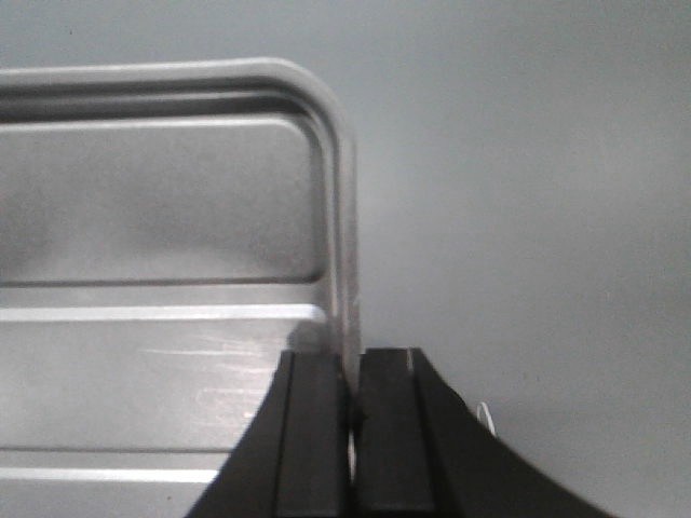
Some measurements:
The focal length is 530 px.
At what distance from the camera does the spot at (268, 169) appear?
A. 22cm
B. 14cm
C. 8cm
B
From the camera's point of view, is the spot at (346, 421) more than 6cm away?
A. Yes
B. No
A
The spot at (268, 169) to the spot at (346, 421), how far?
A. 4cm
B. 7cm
B
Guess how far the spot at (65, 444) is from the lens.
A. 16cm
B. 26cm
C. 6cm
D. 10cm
A
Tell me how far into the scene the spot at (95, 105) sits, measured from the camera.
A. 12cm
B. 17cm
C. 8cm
A
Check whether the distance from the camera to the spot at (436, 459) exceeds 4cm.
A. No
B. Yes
B
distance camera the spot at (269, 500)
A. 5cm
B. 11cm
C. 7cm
C
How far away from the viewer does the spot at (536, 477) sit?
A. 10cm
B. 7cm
B
